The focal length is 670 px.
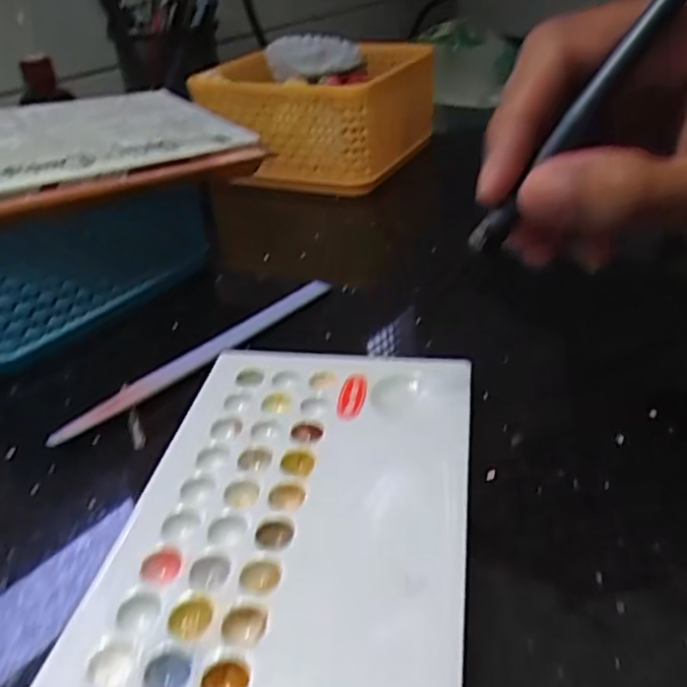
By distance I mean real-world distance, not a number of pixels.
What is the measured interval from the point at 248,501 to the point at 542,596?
0.274ft

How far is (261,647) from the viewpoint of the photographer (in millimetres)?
154

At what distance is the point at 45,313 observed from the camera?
0.28 metres

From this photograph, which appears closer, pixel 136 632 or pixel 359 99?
pixel 136 632

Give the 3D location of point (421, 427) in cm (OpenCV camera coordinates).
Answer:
(2.4, 2.6, 21.0)

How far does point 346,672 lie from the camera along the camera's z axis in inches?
5.83

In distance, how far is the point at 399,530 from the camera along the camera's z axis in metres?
0.18

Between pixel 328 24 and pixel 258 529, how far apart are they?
2.931 ft

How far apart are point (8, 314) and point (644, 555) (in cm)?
23.8

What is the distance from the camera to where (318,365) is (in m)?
0.24

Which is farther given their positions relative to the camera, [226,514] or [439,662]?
[226,514]

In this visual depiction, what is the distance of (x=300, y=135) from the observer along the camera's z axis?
0.41 m

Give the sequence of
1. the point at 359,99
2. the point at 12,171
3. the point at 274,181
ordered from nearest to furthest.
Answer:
1. the point at 12,171
2. the point at 359,99
3. the point at 274,181

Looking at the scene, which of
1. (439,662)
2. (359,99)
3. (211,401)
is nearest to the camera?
(439,662)

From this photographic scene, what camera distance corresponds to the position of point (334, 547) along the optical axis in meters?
0.17

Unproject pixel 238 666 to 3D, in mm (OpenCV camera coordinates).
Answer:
(-23, 72, 150)

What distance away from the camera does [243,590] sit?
0.17m

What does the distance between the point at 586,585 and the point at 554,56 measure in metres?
0.14

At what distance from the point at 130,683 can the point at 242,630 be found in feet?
0.09

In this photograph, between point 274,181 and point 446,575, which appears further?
point 274,181

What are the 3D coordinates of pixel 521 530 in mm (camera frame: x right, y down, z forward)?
(50, 53, 189)

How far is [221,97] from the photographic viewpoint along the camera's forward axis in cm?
41.3

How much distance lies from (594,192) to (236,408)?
13.1 cm
